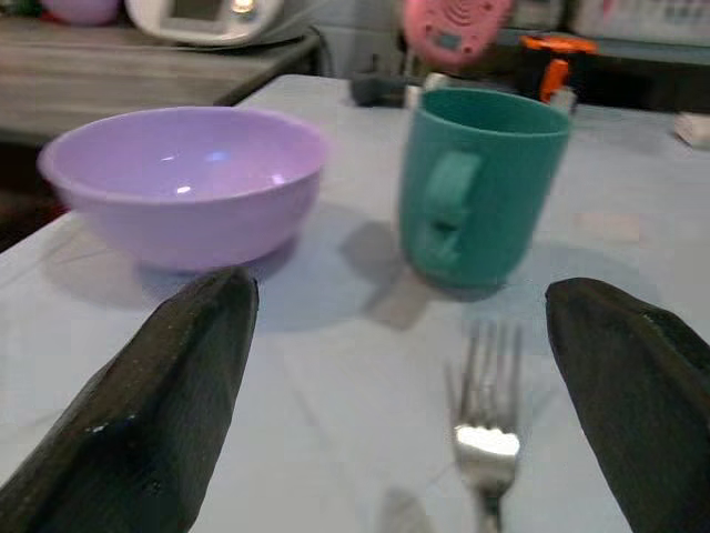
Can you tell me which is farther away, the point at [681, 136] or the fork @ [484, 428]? point at [681, 136]
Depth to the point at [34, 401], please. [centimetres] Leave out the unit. 17.7
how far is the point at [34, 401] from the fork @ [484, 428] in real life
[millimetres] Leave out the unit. 176
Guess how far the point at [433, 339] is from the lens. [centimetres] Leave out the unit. 21.9
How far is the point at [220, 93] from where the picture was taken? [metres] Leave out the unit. 0.546
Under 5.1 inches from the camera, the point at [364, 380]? no
